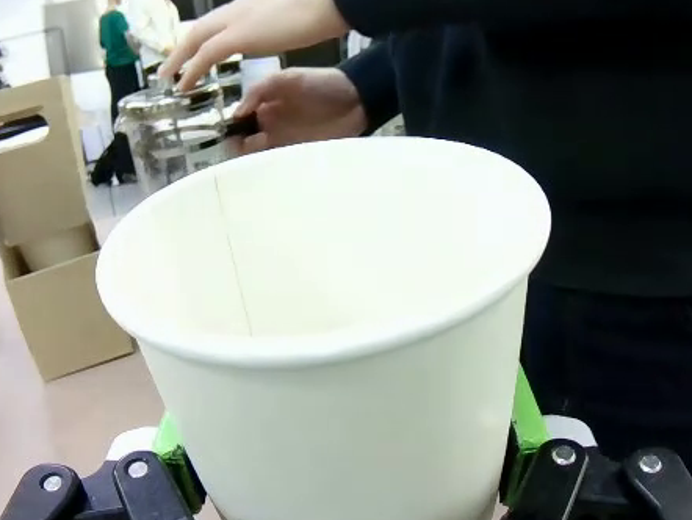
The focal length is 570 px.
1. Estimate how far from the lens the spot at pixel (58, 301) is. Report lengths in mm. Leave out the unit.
397
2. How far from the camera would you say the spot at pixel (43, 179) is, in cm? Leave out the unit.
44.4
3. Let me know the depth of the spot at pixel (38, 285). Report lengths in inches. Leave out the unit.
15.2
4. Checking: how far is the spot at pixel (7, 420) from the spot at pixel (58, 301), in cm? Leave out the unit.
10.1
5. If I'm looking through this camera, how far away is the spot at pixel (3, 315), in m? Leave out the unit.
0.520
